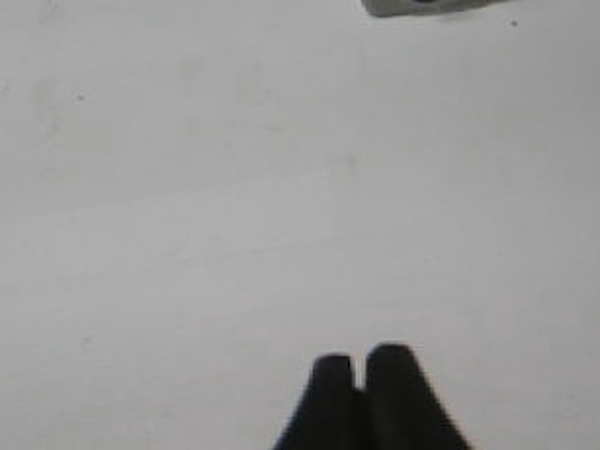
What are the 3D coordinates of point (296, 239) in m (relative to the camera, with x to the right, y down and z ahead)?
(-0.001, 0.005, 0.357)

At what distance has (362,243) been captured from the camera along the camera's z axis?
352mm

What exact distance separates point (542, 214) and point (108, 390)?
165mm

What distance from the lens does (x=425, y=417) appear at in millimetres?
95

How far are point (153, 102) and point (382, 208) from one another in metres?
0.110

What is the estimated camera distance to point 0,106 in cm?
41.5

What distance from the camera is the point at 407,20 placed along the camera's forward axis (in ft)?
1.295

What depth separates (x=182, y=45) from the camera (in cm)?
41.1

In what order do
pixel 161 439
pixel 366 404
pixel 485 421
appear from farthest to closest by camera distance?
1. pixel 161 439
2. pixel 485 421
3. pixel 366 404

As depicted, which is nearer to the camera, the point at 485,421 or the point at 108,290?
the point at 485,421

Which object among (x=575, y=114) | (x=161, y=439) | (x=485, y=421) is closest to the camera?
(x=485, y=421)

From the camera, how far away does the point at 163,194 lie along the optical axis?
37.8 cm

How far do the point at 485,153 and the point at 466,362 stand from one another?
0.270ft

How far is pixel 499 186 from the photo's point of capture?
1.149 ft

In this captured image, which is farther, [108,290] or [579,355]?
[108,290]

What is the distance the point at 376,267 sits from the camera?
1.135 ft

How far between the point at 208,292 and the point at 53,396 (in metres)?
0.063

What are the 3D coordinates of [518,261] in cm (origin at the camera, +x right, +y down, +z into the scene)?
(7.7, 1.3, 33.5)

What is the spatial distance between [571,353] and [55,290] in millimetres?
188

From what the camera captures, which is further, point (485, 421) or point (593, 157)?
point (593, 157)

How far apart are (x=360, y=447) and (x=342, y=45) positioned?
0.319m

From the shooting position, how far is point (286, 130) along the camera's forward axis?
0.381 metres

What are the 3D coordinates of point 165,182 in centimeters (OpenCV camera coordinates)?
(-5.3, -1.7, 38.0)
